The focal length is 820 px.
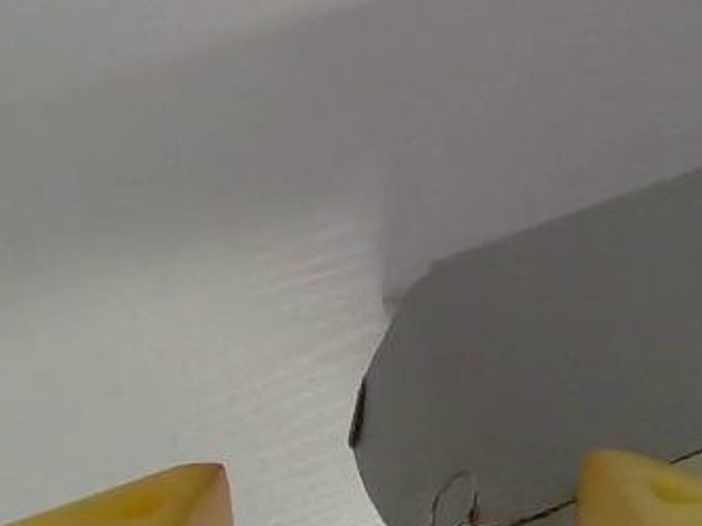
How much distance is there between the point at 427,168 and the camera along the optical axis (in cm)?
22.3

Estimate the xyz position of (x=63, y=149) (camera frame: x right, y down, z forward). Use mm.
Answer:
(-77, -31, 220)

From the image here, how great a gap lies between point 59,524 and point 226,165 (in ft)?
0.50

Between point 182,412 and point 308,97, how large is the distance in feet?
0.30

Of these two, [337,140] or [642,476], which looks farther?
[337,140]

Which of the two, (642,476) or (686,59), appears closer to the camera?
(642,476)

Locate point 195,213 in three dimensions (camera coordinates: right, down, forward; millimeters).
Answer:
(-42, -13, 222)

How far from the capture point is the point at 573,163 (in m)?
0.22

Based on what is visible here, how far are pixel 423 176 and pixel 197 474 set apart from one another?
14.6 centimetres

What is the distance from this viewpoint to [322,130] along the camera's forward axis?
222 mm

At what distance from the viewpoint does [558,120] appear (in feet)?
0.73

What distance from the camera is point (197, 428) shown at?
223mm

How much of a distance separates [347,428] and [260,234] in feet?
0.19

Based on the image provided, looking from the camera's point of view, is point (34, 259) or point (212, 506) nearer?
point (212, 506)

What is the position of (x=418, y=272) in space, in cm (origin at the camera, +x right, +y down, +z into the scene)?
(1.9, 0.2, 22.4)

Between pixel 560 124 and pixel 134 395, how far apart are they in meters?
0.14

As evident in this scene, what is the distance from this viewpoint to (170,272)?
222 millimetres

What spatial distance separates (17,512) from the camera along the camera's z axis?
222 millimetres

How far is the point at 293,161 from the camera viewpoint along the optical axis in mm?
222

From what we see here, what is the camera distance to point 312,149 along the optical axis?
22.2 cm
